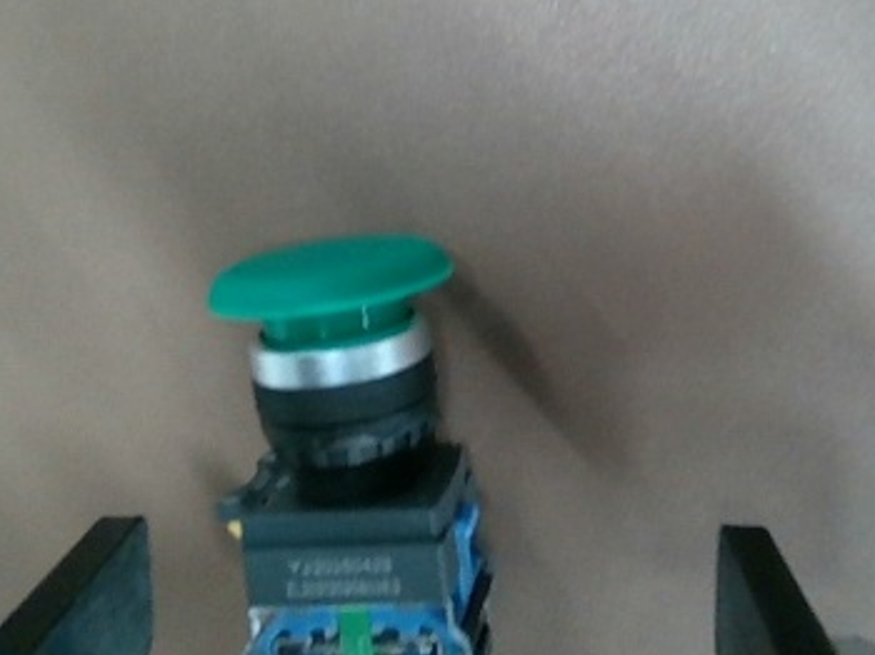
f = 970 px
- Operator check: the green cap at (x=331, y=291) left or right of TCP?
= left
